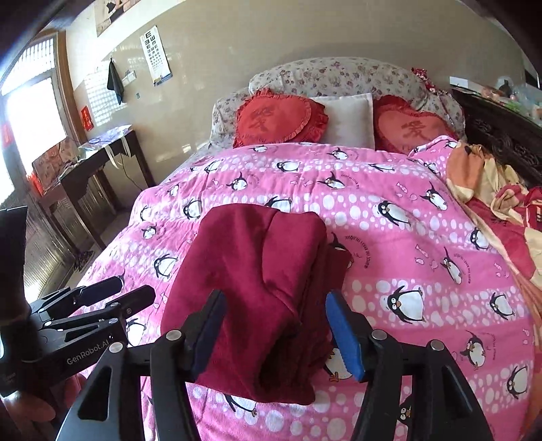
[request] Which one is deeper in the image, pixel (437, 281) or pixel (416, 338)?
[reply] pixel (437, 281)
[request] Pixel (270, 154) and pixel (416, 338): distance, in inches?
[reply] 18.1 in
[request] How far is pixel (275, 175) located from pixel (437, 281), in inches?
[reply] 13.5 in
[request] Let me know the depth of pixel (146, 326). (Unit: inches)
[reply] 10.2 in
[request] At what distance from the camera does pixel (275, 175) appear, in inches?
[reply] 15.9 in
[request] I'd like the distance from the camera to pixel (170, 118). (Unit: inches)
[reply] 49.8 in
